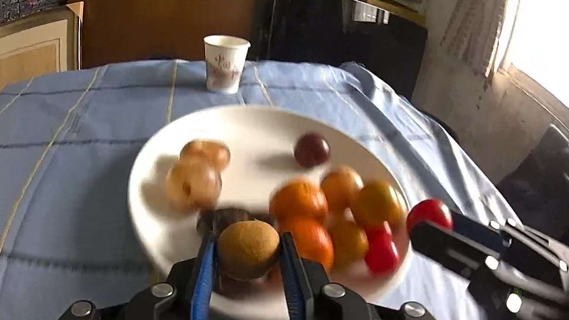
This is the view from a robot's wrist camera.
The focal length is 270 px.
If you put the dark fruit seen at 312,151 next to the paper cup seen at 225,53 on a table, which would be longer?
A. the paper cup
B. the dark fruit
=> A. the paper cup
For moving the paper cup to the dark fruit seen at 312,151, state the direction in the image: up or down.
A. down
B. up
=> A. down
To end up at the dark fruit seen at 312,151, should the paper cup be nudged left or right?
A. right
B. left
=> A. right
